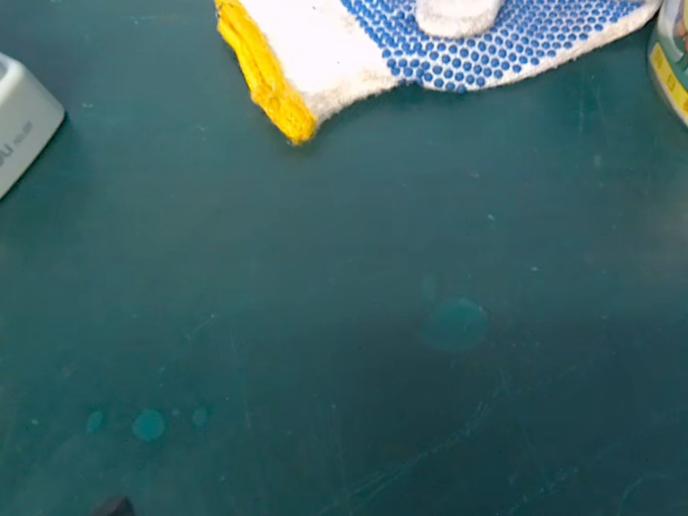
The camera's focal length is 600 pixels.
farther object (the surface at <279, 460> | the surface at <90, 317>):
The surface at <90, 317>
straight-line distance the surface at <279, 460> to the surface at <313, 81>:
11.5 cm
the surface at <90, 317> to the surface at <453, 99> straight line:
13.6 cm
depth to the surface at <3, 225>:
21.1 cm
